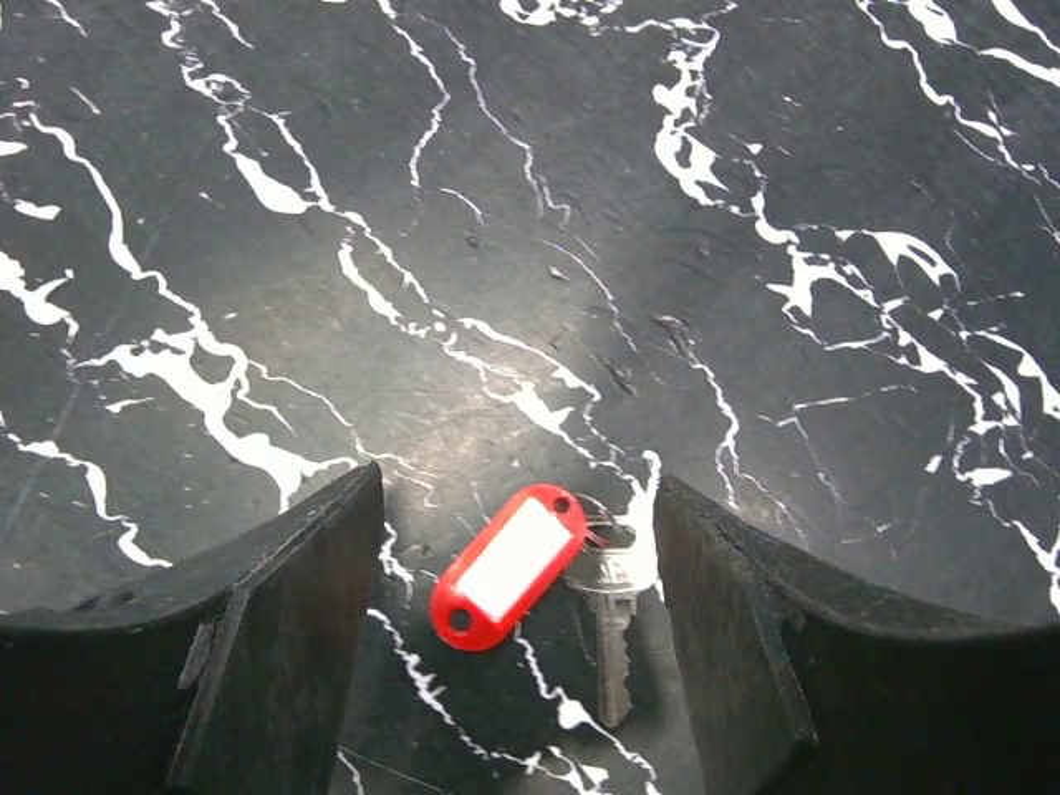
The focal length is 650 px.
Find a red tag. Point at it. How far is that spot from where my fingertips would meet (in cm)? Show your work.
Where the fingertips would meet: pixel (509, 484), depth: about 14.9 cm
Red tag: pixel (494, 580), depth: about 16.7 cm
Ahead = object depth - fingertip depth = 16.7 - 14.9 = 1.8 cm
Right of the fingertips: about -0.4 cm
Down from the fingertips: about 2.7 cm
Distance = sqrt(ahead^2 + right^2 + down^2) = sqrt(1.8^2 + (-0.4)^2 + 2.7^2) = 3.3 cm
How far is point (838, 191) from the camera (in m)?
0.20
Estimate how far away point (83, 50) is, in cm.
19.2
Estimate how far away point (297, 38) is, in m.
0.20
